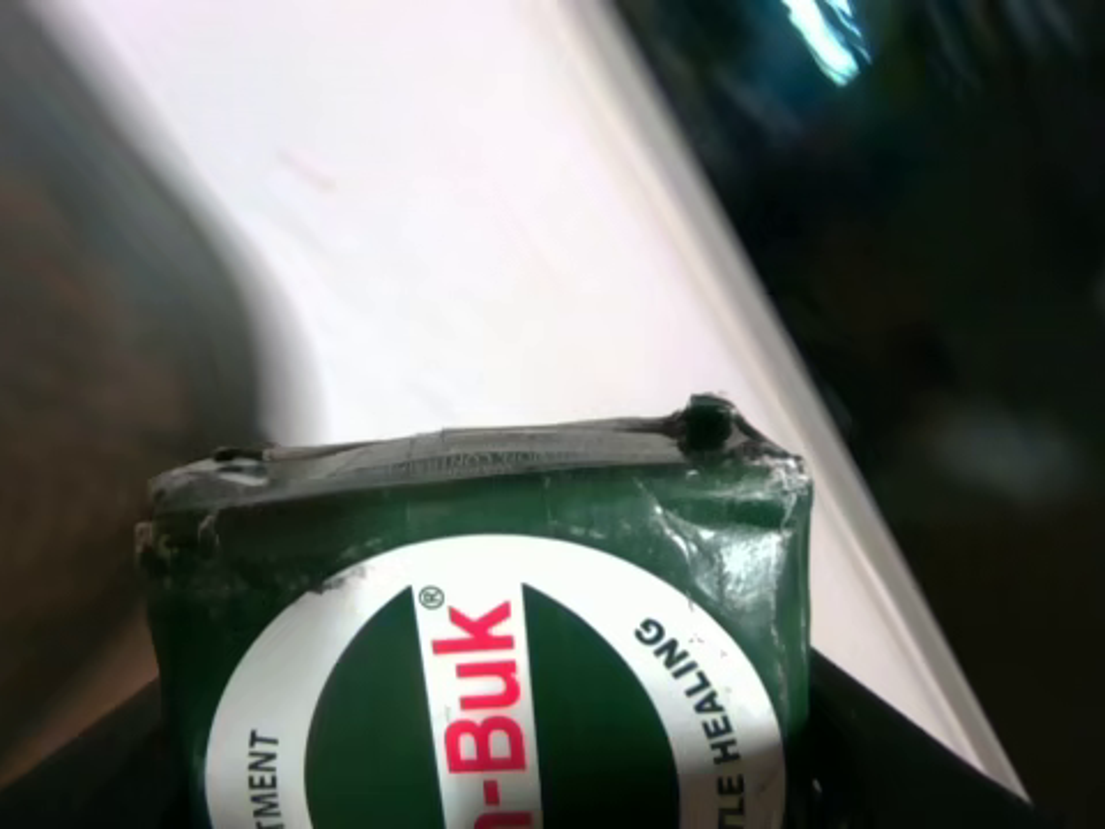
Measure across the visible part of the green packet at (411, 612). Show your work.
True size ≈ 5.9 cm
Edge pixels: (150, 612), (806, 612)
Size in pixels = 806 - 150 = 656 px
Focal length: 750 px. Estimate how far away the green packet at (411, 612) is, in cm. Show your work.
Distance from the camera = focal length × true size / size in pixels = 750 × 5.9 / 656 = 6.7 cm
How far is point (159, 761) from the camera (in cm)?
7.3
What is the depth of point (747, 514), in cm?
6.5
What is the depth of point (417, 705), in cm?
6.8
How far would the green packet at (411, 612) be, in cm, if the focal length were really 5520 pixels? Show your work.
Distance from the camera = focal length × true size / size in pixels = 5520 × 5.9 / 656 = 49.6 cm
